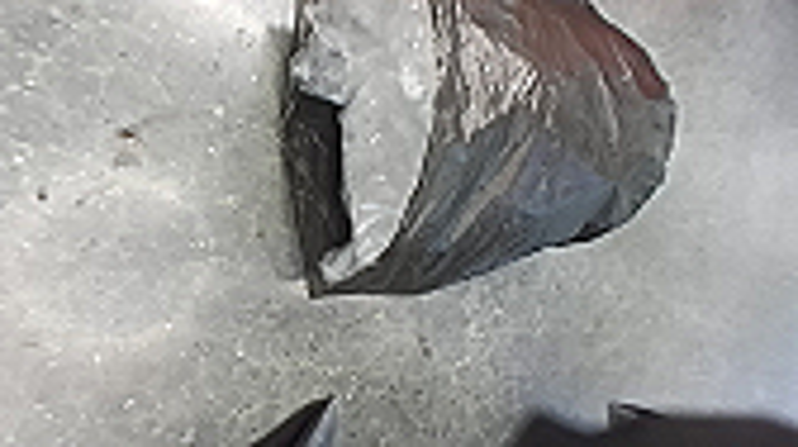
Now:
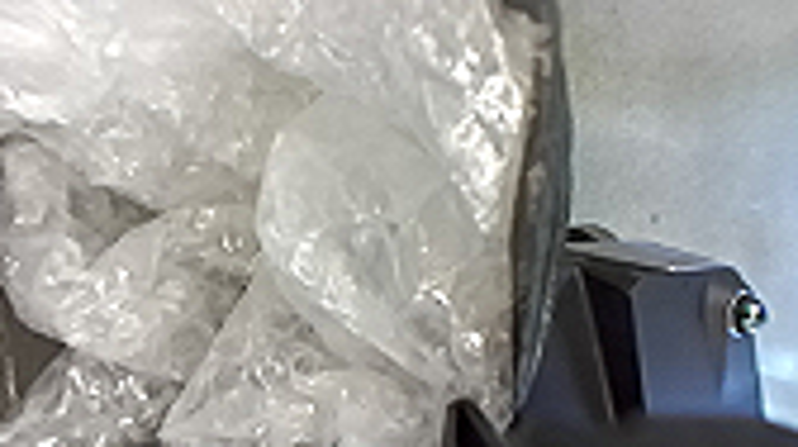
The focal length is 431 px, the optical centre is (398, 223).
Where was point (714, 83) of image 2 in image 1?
[784, 328]
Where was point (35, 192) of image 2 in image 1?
out of view
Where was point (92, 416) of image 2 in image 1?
out of view
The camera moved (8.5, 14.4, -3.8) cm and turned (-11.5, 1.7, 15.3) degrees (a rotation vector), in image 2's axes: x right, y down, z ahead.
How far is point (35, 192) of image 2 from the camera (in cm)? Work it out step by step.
Match in image 1: out of view, so can't triangulate
Estimated depth ≈ 16.5 cm
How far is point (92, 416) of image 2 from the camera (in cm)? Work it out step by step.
Match in image 1: out of view, so can't triangulate
Estimated depth ≈ 17.0 cm
